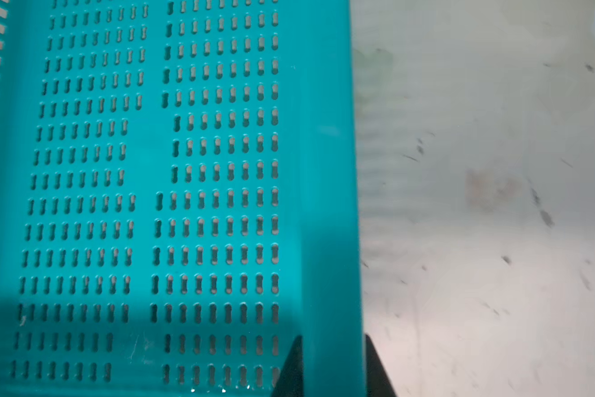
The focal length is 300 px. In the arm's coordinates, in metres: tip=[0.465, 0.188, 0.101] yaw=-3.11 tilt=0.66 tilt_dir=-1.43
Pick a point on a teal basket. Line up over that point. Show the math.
Teal basket: pixel (329, 81)
Spot straight below the gripper: (324, 349)
Gap right in the image ≈ 0.005 m
Gap up in the image ≈ 0.066 m
Image right, in the arm's axes = (cos(yaw), sin(yaw)) = (cos(-3.11), sin(-3.11)) = (-1.000, -0.032)
Image up, in the arm's axes = (-sin(yaw), cos(yaw)) = (0.032, -1.000)
Move = gap right · image right + gap up · image up = 0.005 · (-1.000, -0.032) + 0.066 · (0.032, -1.000) = (-0.003, -0.066) m
New position = tip + move = (0.465, 0.188) + (-0.003, -0.066) = (0.462, 0.122) m
Distance to move = √((-0.003)² + (-0.066)²) = 0.066 m
Lined up already (within 0.02 m)? 0.066 ≥ 0.02, so no
